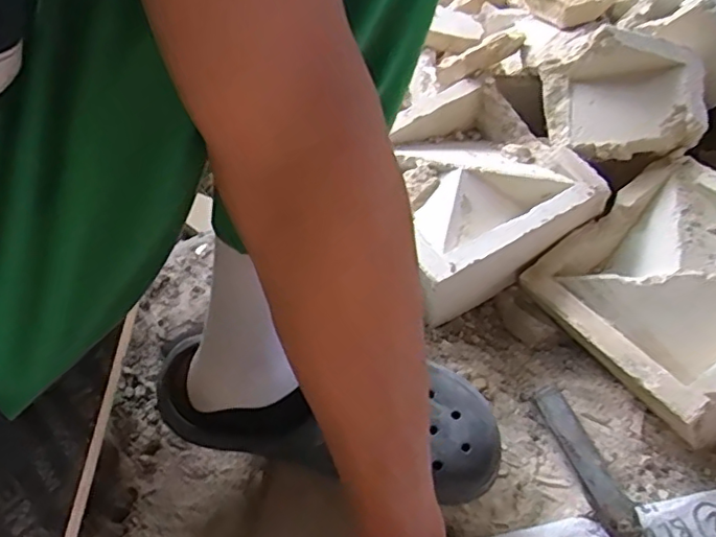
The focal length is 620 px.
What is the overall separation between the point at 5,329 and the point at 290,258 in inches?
6.91

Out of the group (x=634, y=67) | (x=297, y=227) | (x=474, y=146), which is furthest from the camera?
(x=474, y=146)

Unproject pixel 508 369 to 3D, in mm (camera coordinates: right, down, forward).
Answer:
(143, 97, 606)

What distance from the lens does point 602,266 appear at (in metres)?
0.62

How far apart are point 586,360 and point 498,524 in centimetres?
18.8

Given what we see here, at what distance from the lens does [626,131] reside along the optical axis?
60.5cm

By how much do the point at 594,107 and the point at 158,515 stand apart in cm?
54.7

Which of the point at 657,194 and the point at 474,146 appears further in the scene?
the point at 474,146

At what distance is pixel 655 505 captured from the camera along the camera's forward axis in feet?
1.71

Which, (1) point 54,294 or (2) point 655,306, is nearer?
(1) point 54,294

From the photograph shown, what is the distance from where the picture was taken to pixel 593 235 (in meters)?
0.63

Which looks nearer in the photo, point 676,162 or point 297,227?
point 297,227

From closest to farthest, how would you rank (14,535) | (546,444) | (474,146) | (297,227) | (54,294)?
(297,227)
(54,294)
(14,535)
(546,444)
(474,146)

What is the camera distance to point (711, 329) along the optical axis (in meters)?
0.54

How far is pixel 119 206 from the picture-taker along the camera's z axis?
30.6cm

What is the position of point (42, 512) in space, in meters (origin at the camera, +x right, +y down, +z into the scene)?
(-0.203, 0.157, 0.384)

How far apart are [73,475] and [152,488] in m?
0.14

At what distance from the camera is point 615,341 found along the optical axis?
55.0 centimetres

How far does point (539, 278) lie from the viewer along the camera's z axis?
2.010 feet

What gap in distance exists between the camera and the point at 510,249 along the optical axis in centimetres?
64.1

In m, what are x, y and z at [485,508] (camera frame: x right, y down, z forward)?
(0.104, 0.197, 0.519)

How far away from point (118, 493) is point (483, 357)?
35.9cm

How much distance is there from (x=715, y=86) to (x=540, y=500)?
44.5 centimetres
